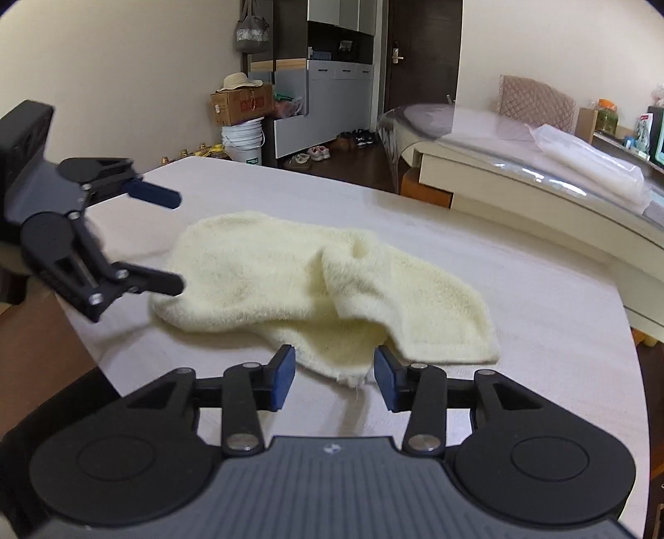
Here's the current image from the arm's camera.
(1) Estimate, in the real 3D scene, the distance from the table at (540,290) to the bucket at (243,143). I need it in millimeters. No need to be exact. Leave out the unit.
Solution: 2053
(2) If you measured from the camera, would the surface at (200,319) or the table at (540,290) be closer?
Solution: surface at (200,319)
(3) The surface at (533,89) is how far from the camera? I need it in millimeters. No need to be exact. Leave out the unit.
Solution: 1057
